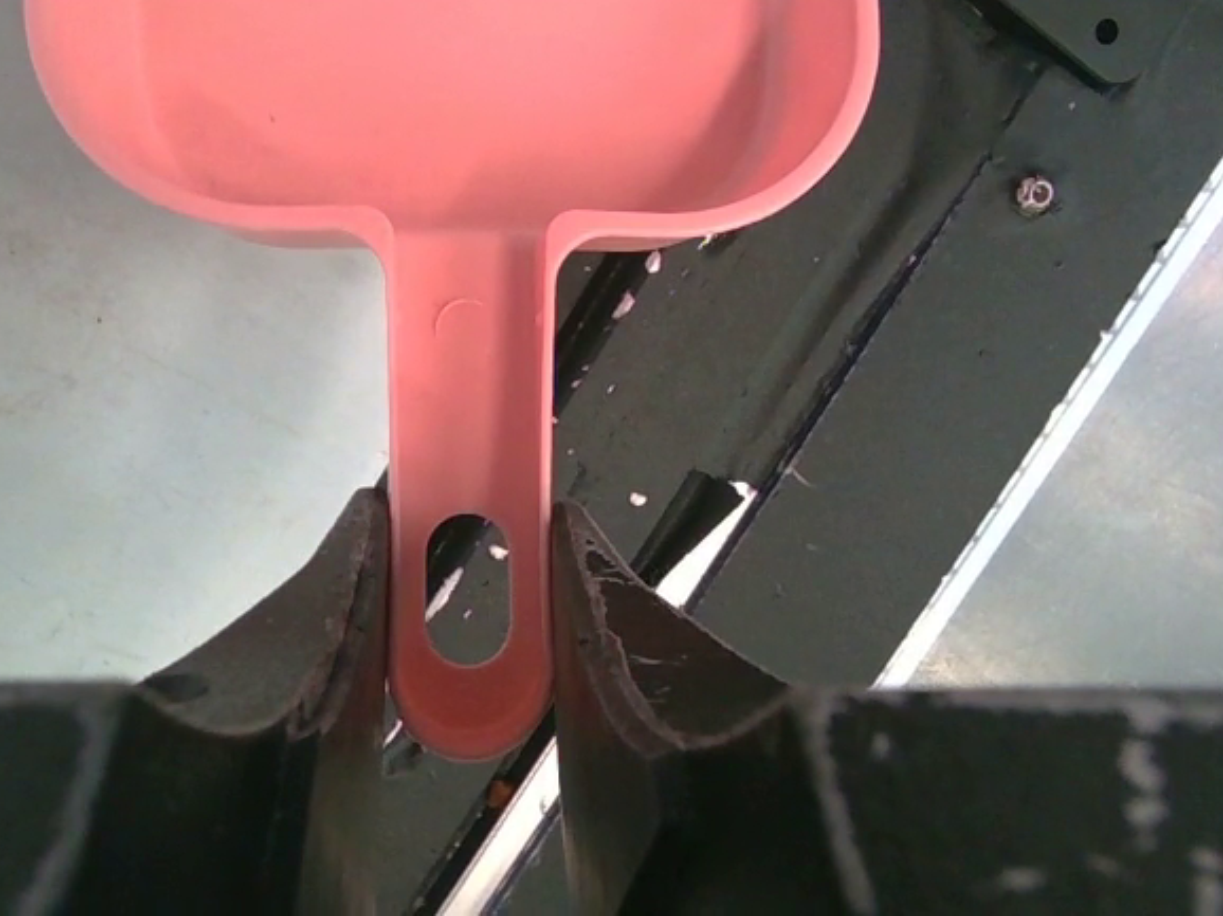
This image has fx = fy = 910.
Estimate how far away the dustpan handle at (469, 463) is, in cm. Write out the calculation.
Real size ~ 7.6 cm
Edge pixels: (469, 233), (469, 758)
Size in pixels = 758 - 233 = 525 px
Depth = focal length * real size / size in pixels = 910 * 7.6 / 525 = 13.2 cm
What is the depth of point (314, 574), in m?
0.108
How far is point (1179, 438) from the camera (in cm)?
25.4
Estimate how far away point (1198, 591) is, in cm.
26.2
